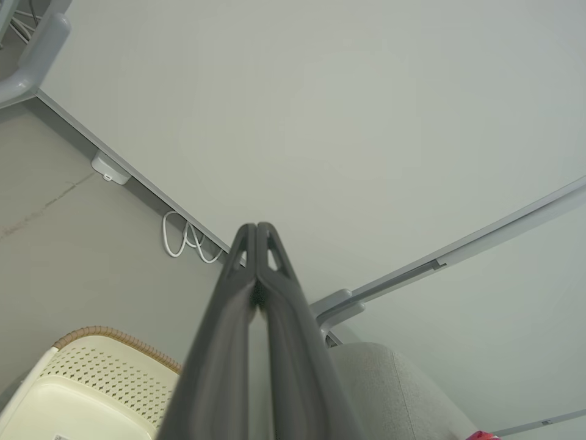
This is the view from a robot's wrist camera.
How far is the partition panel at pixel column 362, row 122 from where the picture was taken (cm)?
The range from the camera to the partition panel at pixel column 362, row 122 is 63 centimetres.
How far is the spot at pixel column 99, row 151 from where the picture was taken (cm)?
The range from the camera to the spot at pixel column 99, row 151 is 69 centimetres.
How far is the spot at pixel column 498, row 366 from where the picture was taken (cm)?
The range from the camera to the spot at pixel column 498, row 366 is 115 centimetres.
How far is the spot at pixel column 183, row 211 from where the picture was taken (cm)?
The range from the camera to the spot at pixel column 183, row 211 is 76 centimetres.
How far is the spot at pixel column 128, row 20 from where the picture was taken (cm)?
The range from the camera to the spot at pixel column 128, row 20 is 51 centimetres.
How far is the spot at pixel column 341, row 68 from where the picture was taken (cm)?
The range from the camera to the spot at pixel column 341, row 68 is 57 centimetres.
